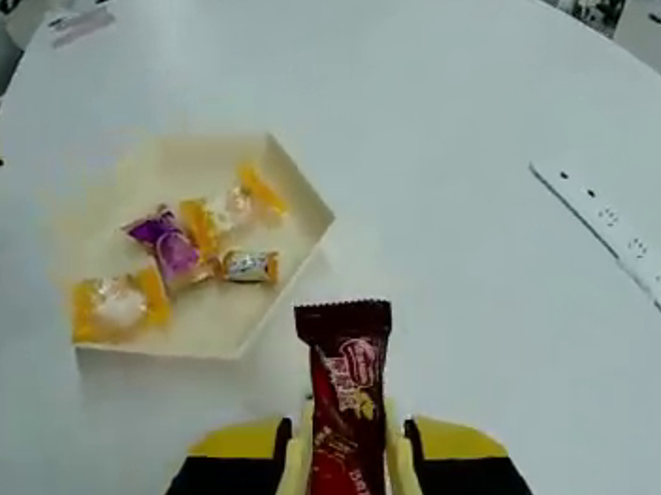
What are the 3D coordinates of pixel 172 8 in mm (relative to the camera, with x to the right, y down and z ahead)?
(-327, -481, 654)

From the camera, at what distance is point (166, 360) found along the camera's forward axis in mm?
240

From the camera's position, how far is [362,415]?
0.128 m

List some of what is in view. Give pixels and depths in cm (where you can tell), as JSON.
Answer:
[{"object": "cream hexagonal tray", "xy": [292, 256]}, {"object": "red snack bar", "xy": [347, 403], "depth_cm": 13.1}]

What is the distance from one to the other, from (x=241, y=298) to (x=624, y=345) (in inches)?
11.34

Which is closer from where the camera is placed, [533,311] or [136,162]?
[533,311]

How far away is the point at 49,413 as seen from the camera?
0.210 m

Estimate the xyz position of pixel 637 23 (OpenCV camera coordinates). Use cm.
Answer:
(156.3, -117.1, 134.2)

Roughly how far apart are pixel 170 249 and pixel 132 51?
464 millimetres

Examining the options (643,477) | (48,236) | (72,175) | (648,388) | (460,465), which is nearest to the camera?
(460,465)

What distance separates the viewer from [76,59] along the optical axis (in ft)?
1.782

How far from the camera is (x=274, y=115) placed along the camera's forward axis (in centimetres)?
39.7

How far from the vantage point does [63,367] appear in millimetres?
231

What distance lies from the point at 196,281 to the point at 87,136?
280 mm

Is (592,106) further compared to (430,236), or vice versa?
(592,106)

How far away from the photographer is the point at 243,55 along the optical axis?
0.489 metres

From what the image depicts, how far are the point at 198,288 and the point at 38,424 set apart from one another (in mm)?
162

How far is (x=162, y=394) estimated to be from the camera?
0.226m
